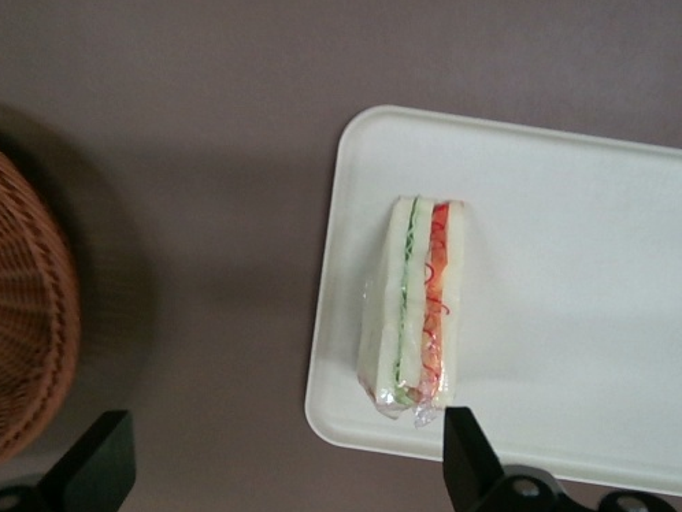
- What distance is point <193, 63> from the camera at? In centimetres, please. Return JSON.
- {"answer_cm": 37.1}
- Please tell me the depth of point <640, 78> as seen from the camera. In centimetres, please. Return JSON.
- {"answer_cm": 34.7}
- Is point <343, 498> less than 20 centimeters from the camera? Return JSON.
- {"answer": false}
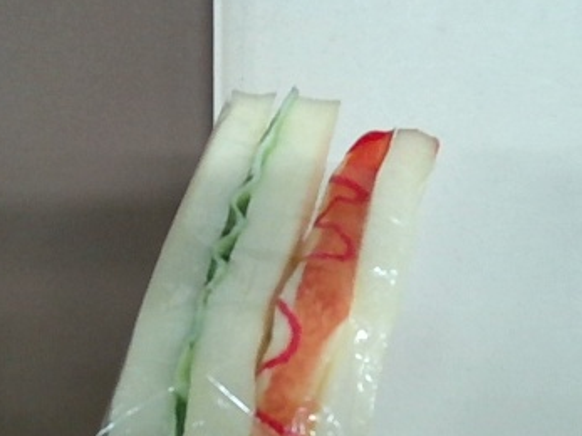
- What distance is point <210, 423> from the camera at? In centimetres, please. Return JSON.
- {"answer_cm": 10.7}
- Please tell me the depth of point <304, 426> as seen from the camera. In centimetres, please. Return JSON.
- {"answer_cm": 10.8}
- Is point <17, 311> less than 15 centimeters from the camera? Return JSON.
- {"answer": false}
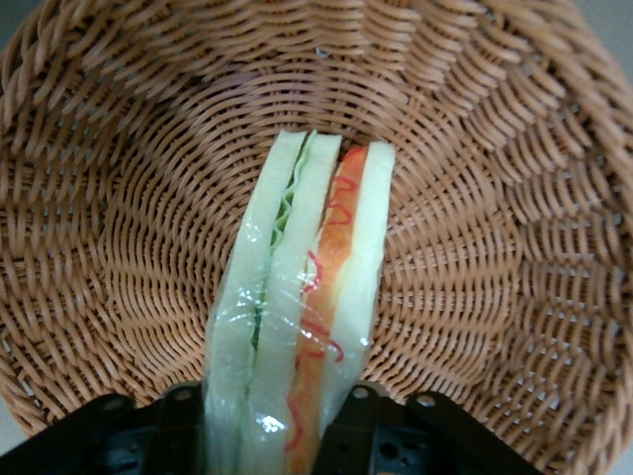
- What distance is point <496, 312> from the camera at? In centimetres, please. Return JSON.
- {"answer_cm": 18.6}
- Please tell me the depth of point <131, 230> as seen from the camera. In centimetres, please. Return JSON.
- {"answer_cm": 20.0}
- Is point <420, 376> less than 15 centimeters from the camera? Return JSON.
- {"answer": false}
